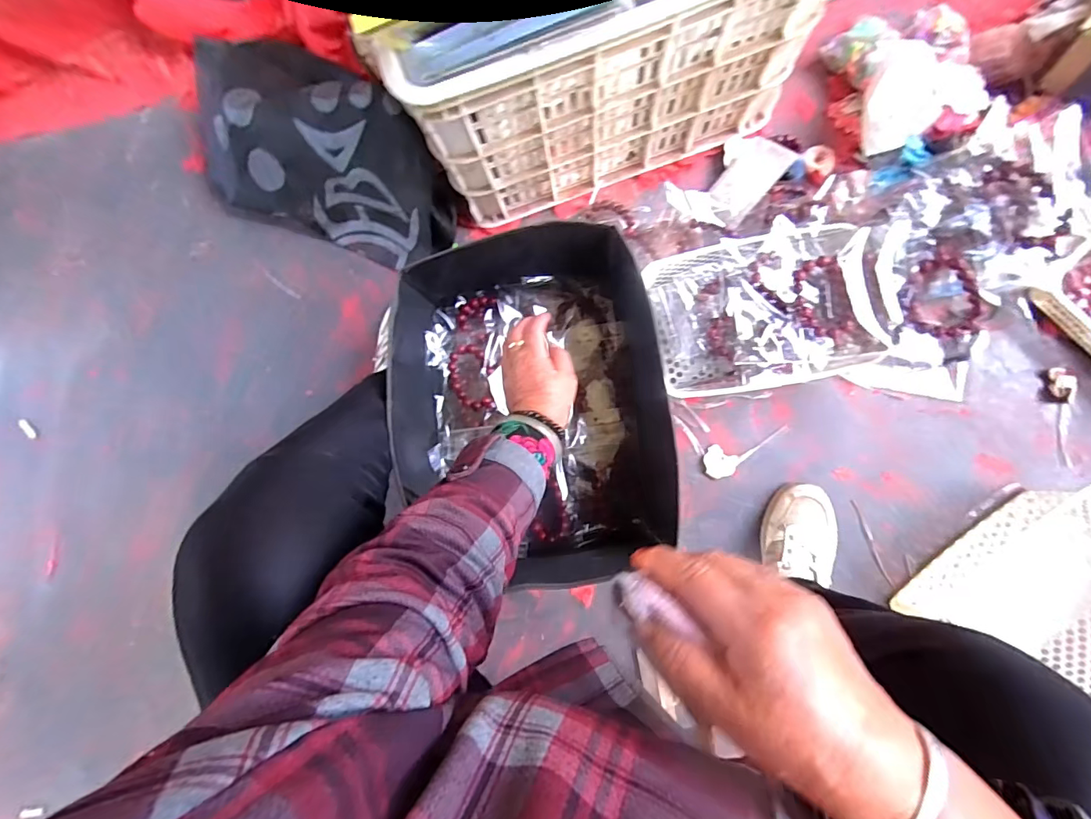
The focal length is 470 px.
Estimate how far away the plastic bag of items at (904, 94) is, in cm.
66.2
